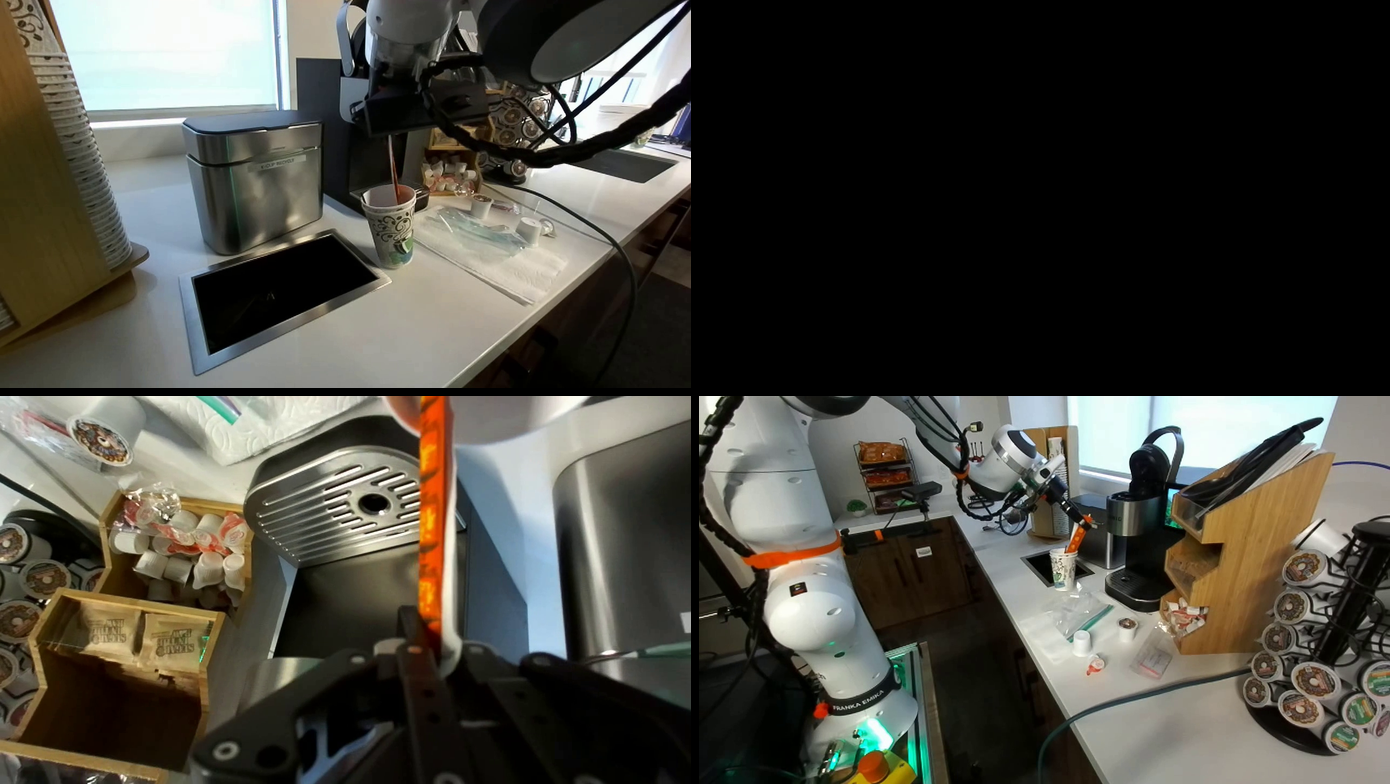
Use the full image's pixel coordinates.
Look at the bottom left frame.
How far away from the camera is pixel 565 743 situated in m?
0.08

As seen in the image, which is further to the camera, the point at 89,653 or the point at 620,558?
the point at 89,653

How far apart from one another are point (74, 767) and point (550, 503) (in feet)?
1.54

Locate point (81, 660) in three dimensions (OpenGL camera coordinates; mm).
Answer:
(-268, -72, -406)

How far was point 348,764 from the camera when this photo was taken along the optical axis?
11.5 centimetres

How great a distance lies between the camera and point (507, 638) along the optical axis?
41.3 centimetres

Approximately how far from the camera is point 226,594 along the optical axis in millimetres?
501

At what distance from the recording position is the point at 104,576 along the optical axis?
448 millimetres

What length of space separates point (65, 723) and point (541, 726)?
0.47m

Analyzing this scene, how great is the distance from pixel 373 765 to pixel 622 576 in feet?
0.81

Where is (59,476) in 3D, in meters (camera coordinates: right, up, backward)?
(-0.325, 0.129, -0.458)

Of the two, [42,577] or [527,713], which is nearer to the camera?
[527,713]

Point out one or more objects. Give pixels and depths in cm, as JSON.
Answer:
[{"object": "orange stick", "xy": [433, 503], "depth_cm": 15.2}]

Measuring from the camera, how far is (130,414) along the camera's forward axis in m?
0.33

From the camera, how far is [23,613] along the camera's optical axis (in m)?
0.48

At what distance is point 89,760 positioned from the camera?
1.069ft

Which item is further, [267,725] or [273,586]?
[273,586]

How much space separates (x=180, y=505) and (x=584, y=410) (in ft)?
1.26
